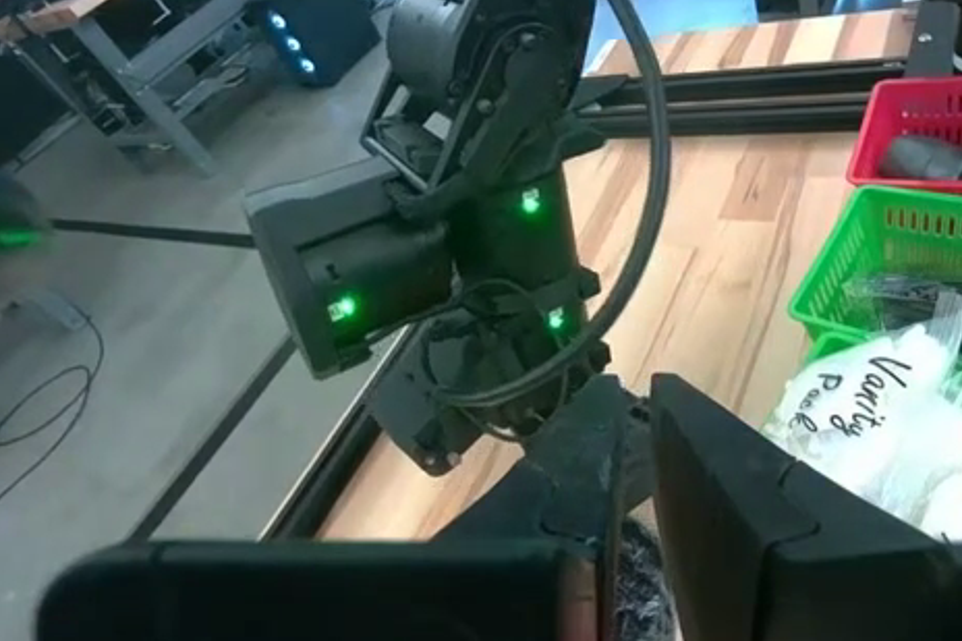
How far do the fingertips need to slide left or right to match up with the green bin at pixel <952, 237>?
(A) left 207 millimetres
(B) right 207 millimetres
Answer: (B)
How deep is the green bin at pixel <952, 237> relative to the fingertips, in the gripper's pointing direction?
(A) 282 millimetres
(B) 130 millimetres
(C) 611 millimetres
Answer: (A)
